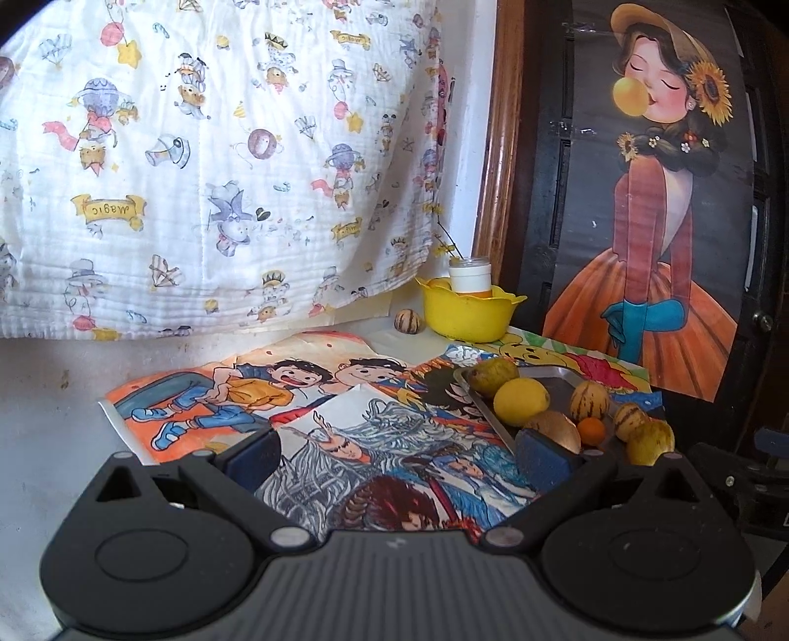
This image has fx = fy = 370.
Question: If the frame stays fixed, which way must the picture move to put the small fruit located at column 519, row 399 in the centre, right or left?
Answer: left

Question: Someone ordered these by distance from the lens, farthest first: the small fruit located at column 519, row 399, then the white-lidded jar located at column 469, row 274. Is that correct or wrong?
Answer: wrong

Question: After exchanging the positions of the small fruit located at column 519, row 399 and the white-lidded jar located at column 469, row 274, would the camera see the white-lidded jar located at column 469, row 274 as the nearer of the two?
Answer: yes

